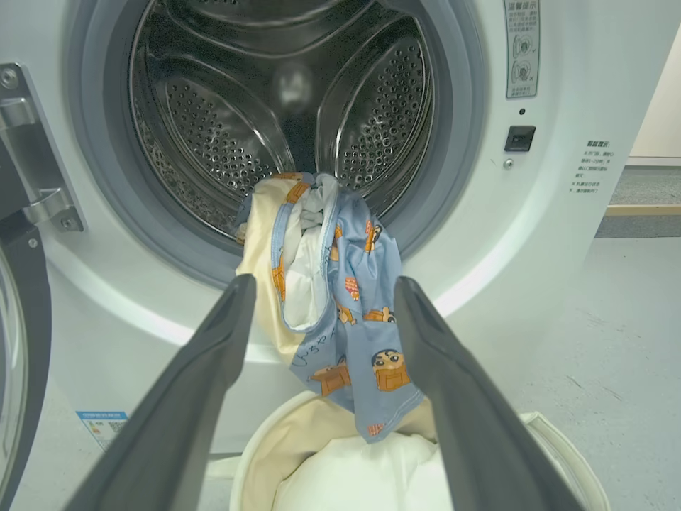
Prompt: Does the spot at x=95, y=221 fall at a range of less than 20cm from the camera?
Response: no

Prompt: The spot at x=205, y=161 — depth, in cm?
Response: 62.9cm

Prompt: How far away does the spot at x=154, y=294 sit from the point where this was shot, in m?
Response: 0.364m

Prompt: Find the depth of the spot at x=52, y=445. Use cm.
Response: 56.9cm

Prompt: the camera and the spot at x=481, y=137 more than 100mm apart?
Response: yes

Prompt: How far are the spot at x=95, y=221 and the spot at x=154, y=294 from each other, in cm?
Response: 9.5cm

